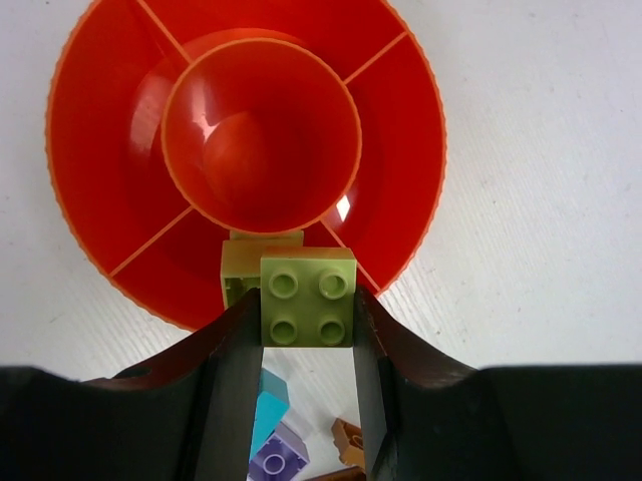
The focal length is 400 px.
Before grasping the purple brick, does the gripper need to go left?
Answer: yes
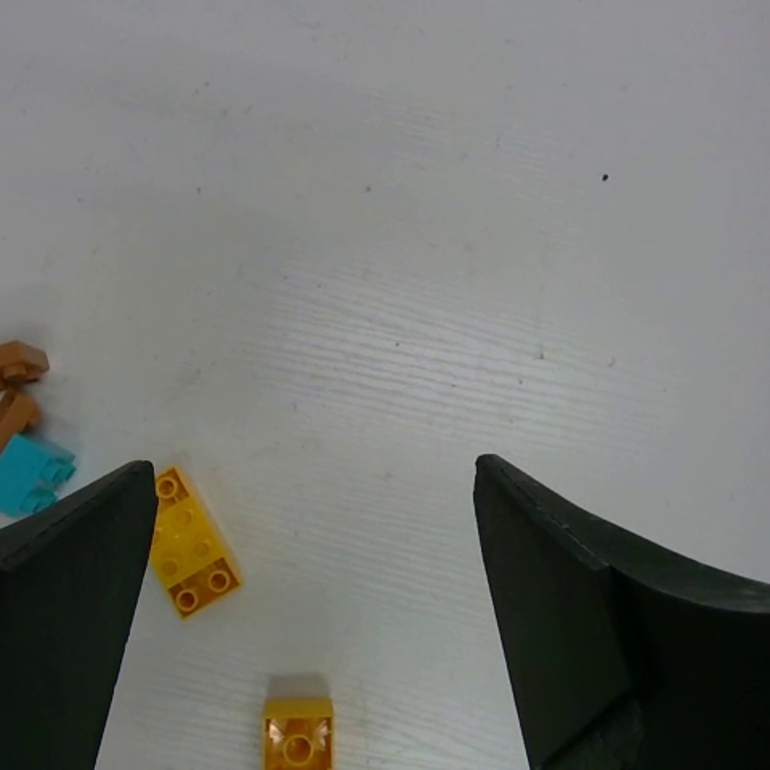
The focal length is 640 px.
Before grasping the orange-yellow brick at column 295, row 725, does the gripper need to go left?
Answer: yes
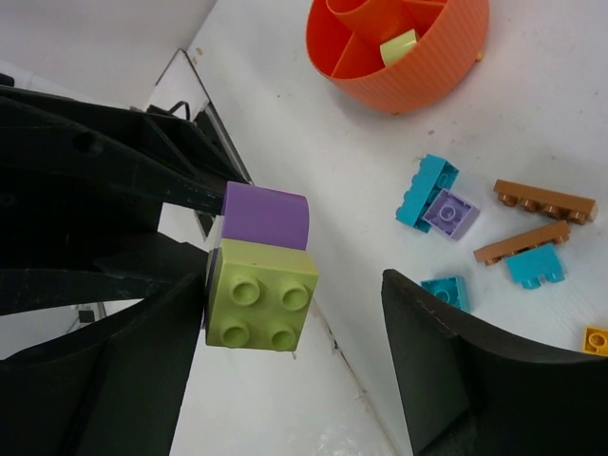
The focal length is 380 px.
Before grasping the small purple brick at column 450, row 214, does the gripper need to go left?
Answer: no
